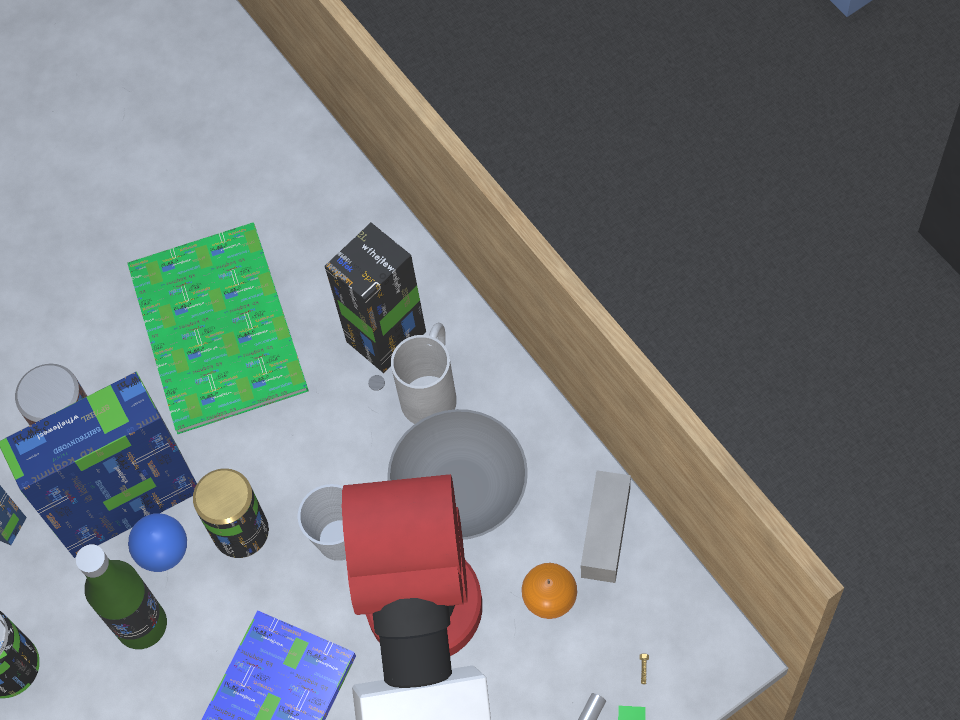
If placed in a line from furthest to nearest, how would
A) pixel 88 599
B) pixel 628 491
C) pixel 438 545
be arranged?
pixel 628 491
pixel 88 599
pixel 438 545

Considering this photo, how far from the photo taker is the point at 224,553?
2.115 metres

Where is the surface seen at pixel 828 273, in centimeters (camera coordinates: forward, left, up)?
(302.7, -57.4, 14.3)

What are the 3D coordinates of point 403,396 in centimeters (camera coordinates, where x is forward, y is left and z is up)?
(211.7, 8.8, -4.2)

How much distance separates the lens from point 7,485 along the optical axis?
7.140ft

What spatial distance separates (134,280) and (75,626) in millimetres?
439

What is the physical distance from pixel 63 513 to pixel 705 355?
50.06 inches

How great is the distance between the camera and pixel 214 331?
2232 millimetres

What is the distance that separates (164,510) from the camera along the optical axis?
2.149m

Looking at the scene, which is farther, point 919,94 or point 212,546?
point 919,94

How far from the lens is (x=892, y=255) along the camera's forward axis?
3034 millimetres

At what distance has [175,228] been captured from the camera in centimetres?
231.1

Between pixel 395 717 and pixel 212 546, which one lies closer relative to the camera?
pixel 395 717

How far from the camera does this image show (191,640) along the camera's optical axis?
208.2 centimetres

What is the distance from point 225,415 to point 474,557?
0.349 meters

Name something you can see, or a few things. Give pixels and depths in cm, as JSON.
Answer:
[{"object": "block", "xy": [605, 526], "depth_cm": 206.4}, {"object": "bowl", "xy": [471, 463], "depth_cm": 214.9}]

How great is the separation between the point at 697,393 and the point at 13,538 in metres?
1.214

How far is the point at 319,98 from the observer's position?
243.6cm
